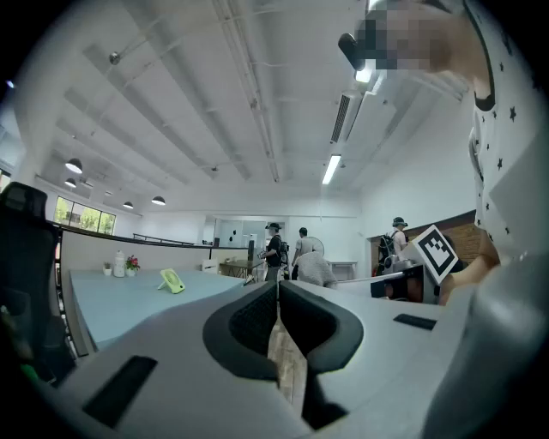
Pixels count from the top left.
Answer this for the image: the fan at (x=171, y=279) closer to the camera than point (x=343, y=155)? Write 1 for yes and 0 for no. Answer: 1
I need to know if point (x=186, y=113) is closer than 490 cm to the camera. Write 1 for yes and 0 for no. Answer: 1
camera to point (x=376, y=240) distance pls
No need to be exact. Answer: About 331 cm.
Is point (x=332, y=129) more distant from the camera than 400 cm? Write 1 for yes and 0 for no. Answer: 0
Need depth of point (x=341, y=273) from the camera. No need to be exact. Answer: About 362 cm.
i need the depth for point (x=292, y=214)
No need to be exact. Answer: About 439 cm.
